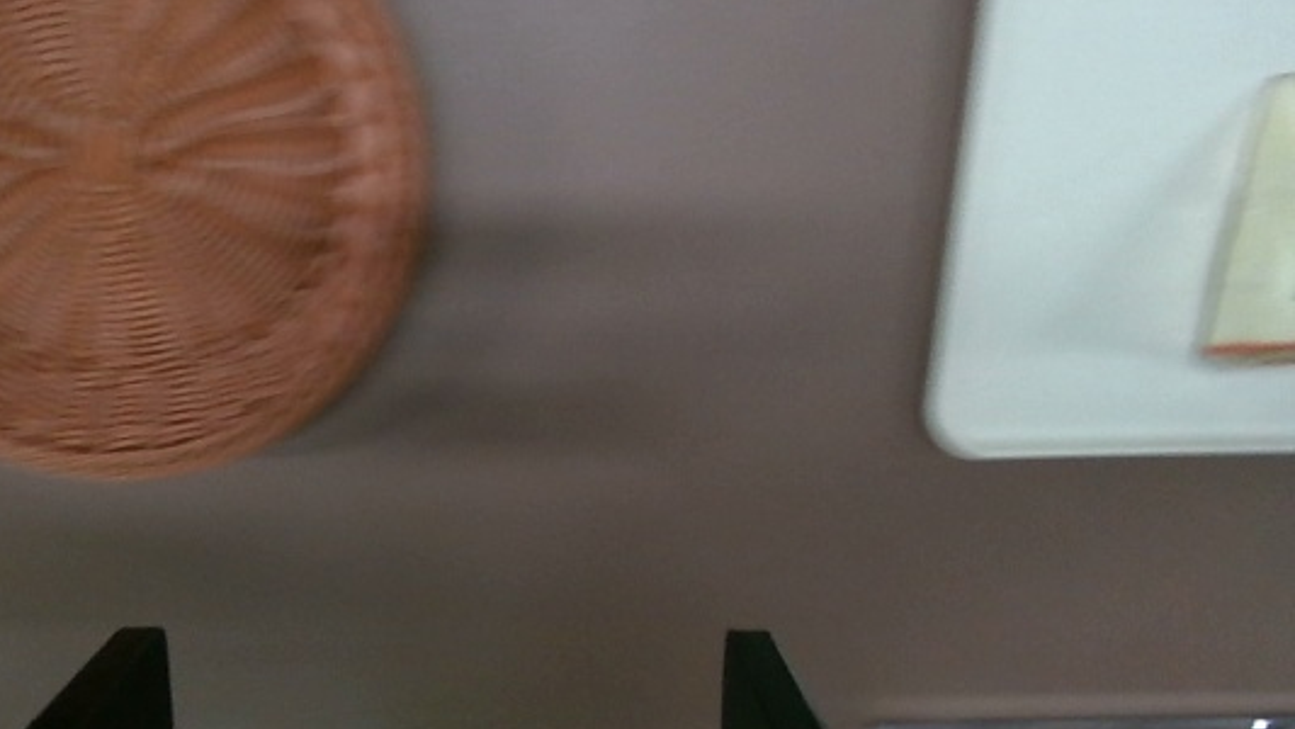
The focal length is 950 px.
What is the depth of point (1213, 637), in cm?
55.1
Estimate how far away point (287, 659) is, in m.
0.540
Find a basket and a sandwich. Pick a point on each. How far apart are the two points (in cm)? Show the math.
Basket: at (71, 112), depth ≈ 42.8 cm
Sandwich: at (1252, 234), depth ≈ 46.7 cm
Difference in the image plane ≈ 57.2 cm
Depth difference = 46.7 − 42.8 = 3.9 cm
Straight-line distance = √(difference in the image plane² + depth difference²) = √(57.2² + 3.9²) = 57.3 cm
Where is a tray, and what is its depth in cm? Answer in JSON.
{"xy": [1075, 183], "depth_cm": 45.9}
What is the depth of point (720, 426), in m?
0.500
